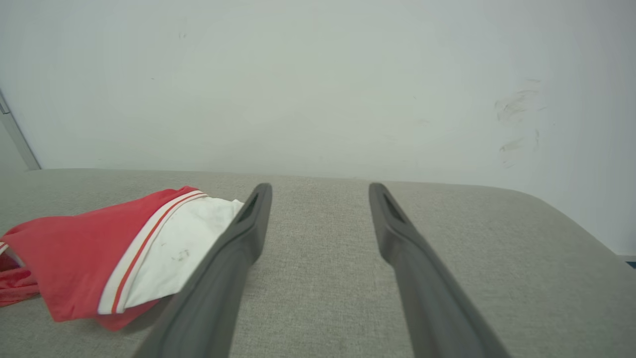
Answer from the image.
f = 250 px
Point [582, 136] is at a depth of 20.5 in.
Along the camera's viewing axis, point [571, 257] is 10.5 in out.
The vector from point [503, 205] to point [571, 257] has a length of 4.4 in.
Of point [445, 145] and point [503, 205], nearest the camera position is point [503, 205].
The depth at point [202, 220] is 9.0 in.
